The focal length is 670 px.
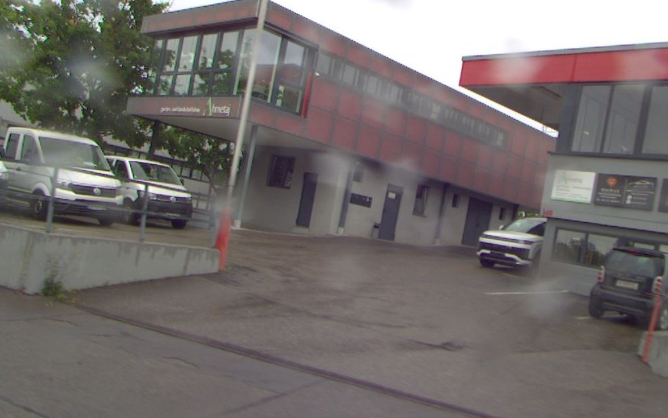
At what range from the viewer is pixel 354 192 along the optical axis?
25046 mm

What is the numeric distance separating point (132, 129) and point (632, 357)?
2380 centimetres

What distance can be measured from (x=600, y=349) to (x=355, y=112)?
1507 centimetres

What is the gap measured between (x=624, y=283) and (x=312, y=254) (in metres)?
7.77

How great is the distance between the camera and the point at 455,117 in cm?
2766

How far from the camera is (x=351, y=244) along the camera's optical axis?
74.3ft

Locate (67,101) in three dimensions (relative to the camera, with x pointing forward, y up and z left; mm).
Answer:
(27652, 4136, 10642)

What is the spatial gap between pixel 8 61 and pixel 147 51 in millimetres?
9003

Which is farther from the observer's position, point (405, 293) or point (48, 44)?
point (48, 44)

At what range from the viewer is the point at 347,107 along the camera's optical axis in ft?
78.0

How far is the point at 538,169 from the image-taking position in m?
32.6

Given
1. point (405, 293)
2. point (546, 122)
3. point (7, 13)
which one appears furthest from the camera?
point (546, 122)

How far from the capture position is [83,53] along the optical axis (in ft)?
102

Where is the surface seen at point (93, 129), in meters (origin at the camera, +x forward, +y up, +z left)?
(28.61, 3.15, 9.96)

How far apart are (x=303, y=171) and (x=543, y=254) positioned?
1080 cm

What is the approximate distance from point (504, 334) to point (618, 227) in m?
8.10

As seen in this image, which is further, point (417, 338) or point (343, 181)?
point (343, 181)

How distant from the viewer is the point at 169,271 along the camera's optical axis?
1018 cm

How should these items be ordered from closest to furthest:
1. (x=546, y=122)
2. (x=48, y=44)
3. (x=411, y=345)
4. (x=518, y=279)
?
(x=411, y=345) → (x=518, y=279) → (x=546, y=122) → (x=48, y=44)

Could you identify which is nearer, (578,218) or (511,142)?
(578,218)

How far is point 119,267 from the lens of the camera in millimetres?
9391

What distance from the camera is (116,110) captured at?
30.3 metres

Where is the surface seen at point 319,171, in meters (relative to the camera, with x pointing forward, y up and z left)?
(25.36, 1.33, 0.50)
